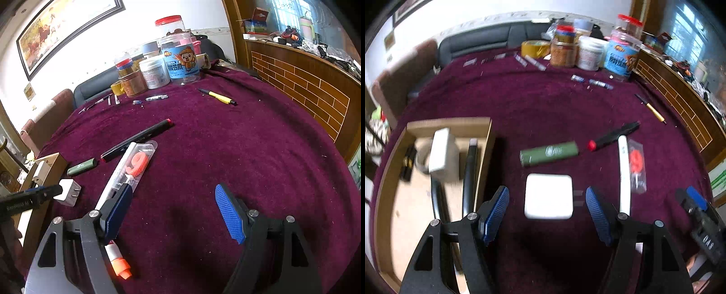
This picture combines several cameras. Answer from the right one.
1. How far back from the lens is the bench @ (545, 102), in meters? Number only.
0.259
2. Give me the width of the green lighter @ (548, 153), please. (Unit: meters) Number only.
0.021
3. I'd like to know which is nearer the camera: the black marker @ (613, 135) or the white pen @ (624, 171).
white pen
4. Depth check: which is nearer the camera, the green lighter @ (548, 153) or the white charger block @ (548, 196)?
white charger block
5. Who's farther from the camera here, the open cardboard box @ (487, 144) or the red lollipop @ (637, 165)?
red lollipop
